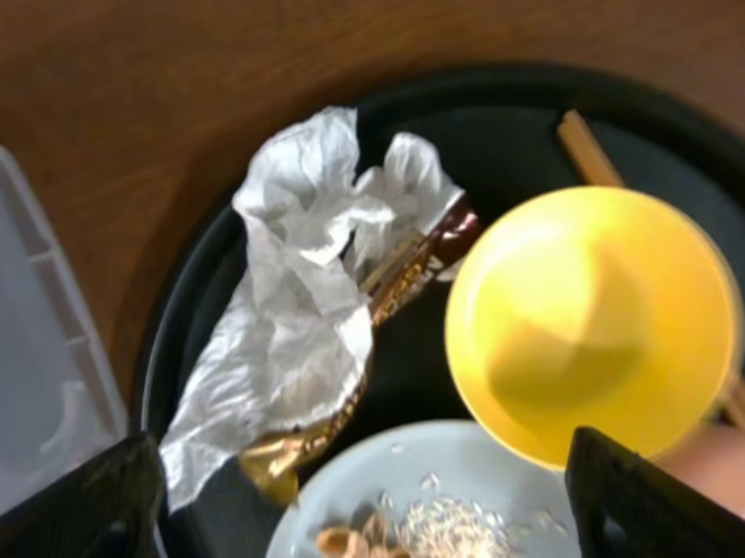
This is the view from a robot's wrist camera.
Aligning the TCP with the pale grey plate at x=389, y=466 requires a shift to the right.
The in-plane displacement between the gripper axis and the black tray at x=483, y=110 amounts to 6 centimetres to the right and 4 centimetres up.
Pointing the TCP at the pale grey plate at x=389, y=466 means moving it in the image down.
The approach-axis offset between the TCP and the pale grey plate at x=389, y=466 is 12 centimetres.
